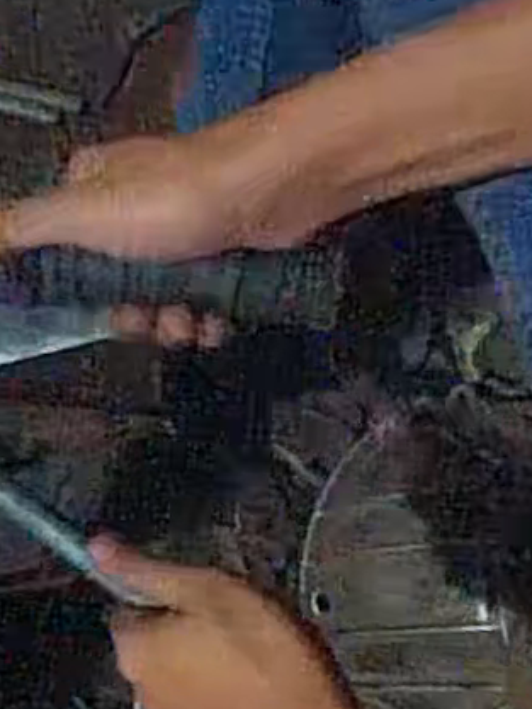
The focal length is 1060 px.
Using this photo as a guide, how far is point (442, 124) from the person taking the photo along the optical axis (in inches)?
14.84

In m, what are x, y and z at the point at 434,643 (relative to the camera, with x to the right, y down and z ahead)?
(0.111, 0.193, 0.711)

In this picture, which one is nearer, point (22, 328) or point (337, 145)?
point (337, 145)

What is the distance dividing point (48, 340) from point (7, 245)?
0.332 feet

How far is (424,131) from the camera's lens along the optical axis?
0.378m

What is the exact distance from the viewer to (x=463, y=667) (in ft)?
2.265

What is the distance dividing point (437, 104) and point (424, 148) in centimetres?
1.5

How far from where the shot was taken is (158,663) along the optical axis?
40.2cm

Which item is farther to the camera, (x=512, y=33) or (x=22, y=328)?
(x=22, y=328)

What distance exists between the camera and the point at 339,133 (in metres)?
0.378

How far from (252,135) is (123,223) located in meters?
0.055

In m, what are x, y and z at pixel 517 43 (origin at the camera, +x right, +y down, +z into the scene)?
(0.080, -0.099, 0.365)

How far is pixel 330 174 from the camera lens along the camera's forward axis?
38.5 cm

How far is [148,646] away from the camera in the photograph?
405 millimetres

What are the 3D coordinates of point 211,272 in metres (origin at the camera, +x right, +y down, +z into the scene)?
(-0.022, -0.031, 0.414)

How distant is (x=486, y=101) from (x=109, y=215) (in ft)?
0.440

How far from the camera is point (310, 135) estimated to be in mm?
380

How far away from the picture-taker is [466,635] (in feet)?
2.278

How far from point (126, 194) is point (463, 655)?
1.426 feet

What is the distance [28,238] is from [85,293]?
1.40 inches
